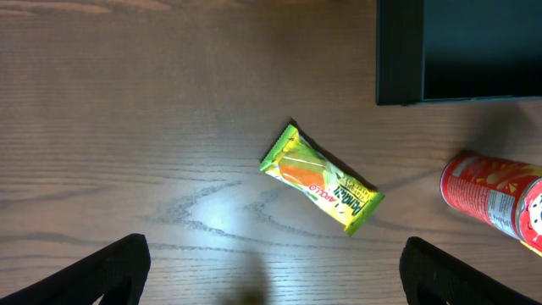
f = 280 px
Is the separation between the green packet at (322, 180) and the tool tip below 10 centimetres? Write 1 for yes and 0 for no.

0

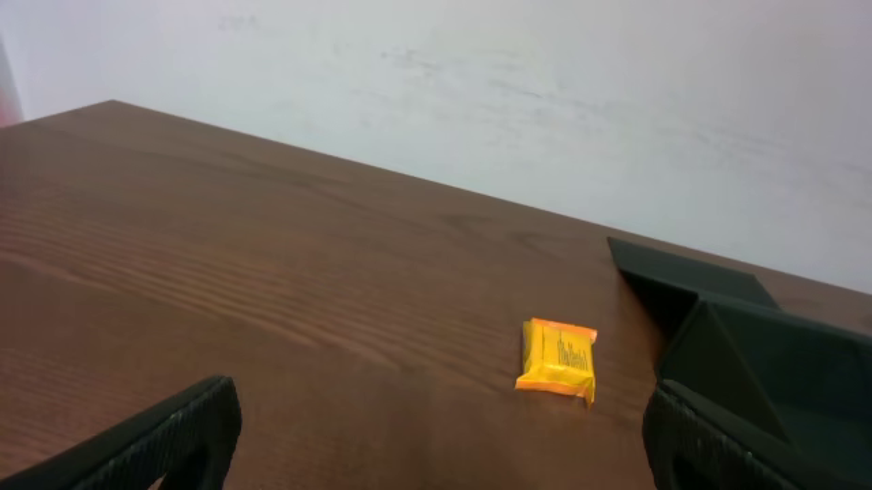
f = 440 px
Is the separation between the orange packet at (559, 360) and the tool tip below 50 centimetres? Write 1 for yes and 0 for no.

1

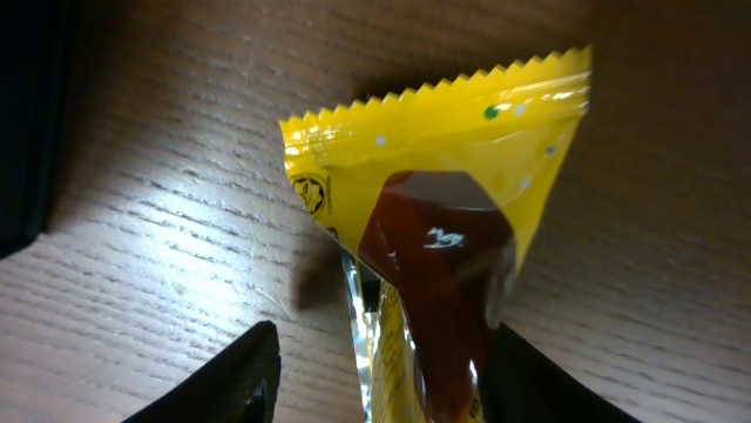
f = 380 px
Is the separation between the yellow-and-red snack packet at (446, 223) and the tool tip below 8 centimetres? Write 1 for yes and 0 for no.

1

